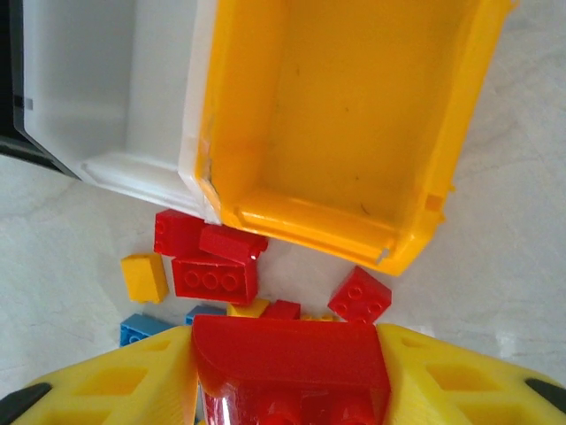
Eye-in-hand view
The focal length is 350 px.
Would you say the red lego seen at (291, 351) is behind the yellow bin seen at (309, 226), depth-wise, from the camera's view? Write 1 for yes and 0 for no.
0
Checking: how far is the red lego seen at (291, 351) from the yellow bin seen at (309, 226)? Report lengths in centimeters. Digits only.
13.0
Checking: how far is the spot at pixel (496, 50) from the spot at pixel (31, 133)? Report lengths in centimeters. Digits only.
27.9
